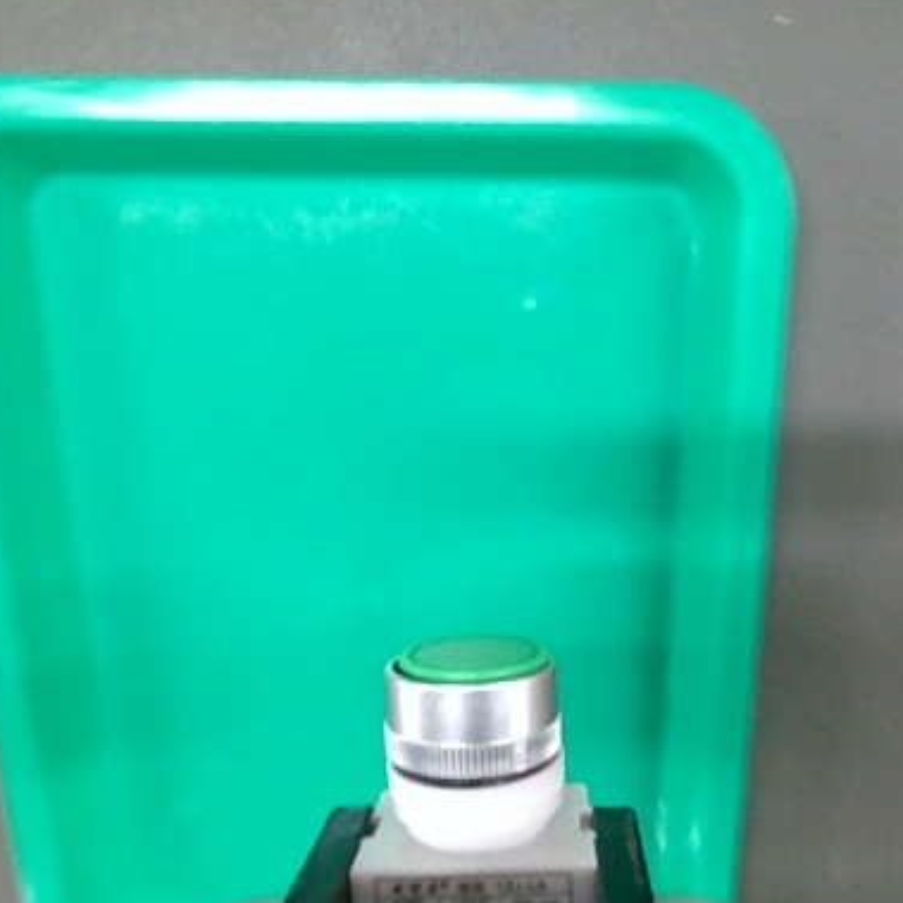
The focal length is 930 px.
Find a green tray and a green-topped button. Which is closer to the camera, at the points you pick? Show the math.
Green tray: at (315, 380), depth ≈ 31.0 cm
Green-topped button: at (475, 658), depth ≈ 14.7 cm
Compare the depths: 14.7 < 31.0
Closer: green-topped button
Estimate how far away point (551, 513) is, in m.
0.323
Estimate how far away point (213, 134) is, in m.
0.275
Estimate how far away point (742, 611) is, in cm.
30.2
